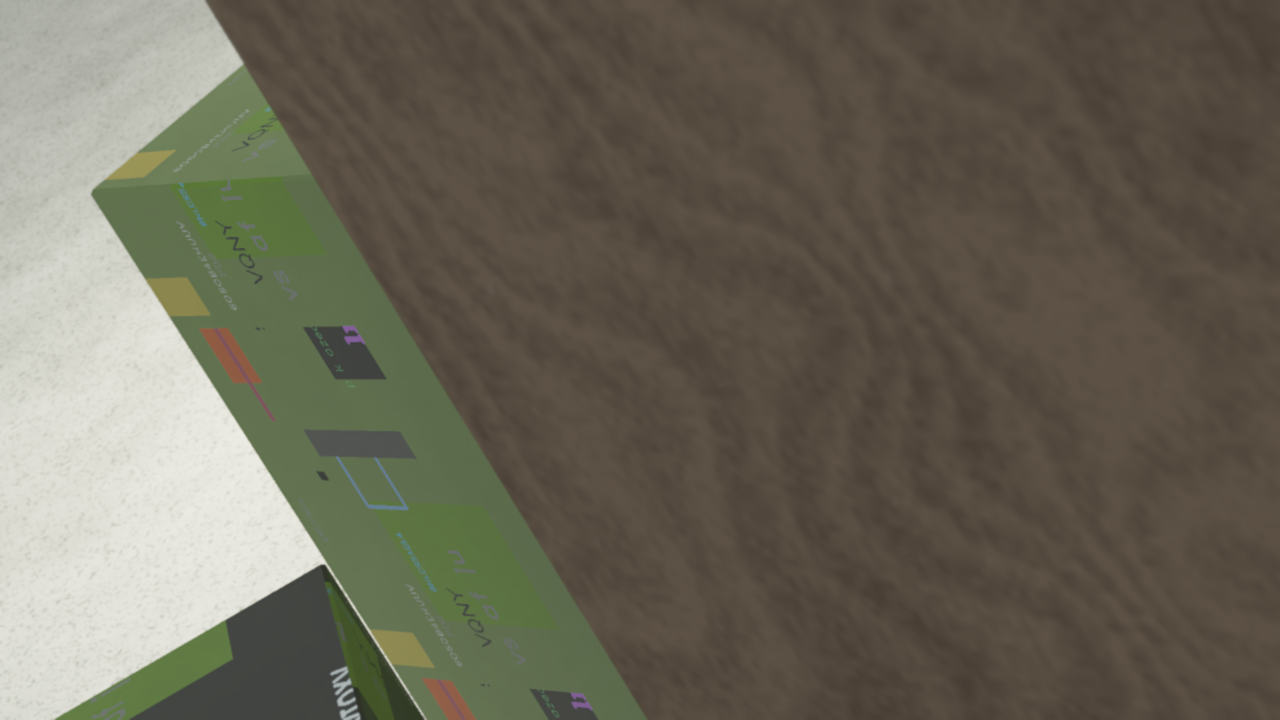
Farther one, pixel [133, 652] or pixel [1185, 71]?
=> Pixel [133, 652].
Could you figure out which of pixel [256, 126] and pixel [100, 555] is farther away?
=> Pixel [100, 555].
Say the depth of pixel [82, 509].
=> 1.42 m.
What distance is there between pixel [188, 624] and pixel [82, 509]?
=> 0.14 m.
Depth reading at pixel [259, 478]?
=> 1.36 m.
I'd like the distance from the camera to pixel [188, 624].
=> 1.29 m.
